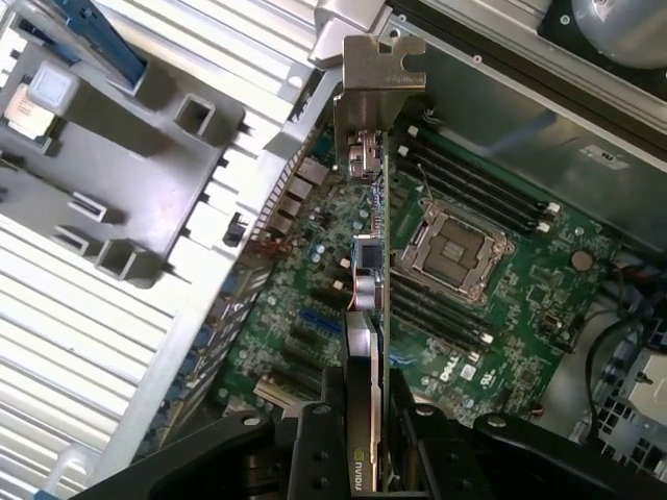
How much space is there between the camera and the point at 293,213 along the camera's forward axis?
372 millimetres

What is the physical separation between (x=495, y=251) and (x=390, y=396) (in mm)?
283

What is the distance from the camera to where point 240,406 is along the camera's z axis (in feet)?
1.26

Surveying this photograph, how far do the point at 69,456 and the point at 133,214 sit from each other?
8.63 inches

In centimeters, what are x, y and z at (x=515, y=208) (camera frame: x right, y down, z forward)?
(17.1, -4.3, 38.6)

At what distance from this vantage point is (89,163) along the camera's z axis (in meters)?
0.40

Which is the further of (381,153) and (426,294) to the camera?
(426,294)

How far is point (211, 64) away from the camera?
15.91 inches

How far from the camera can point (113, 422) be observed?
0.41m

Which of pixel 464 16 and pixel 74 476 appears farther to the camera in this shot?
pixel 464 16

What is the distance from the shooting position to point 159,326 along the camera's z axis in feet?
1.34

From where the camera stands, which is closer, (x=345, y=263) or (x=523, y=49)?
(x=345, y=263)

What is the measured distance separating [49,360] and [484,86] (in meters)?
0.46

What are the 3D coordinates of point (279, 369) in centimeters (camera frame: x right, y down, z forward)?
(-5.1, 10.8, 38.8)

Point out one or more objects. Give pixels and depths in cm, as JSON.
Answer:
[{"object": "gpu", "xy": [367, 260], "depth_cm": 16.7}]

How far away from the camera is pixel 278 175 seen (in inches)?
9.30

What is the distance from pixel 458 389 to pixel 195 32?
43.1cm

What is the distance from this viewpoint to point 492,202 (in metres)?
0.38
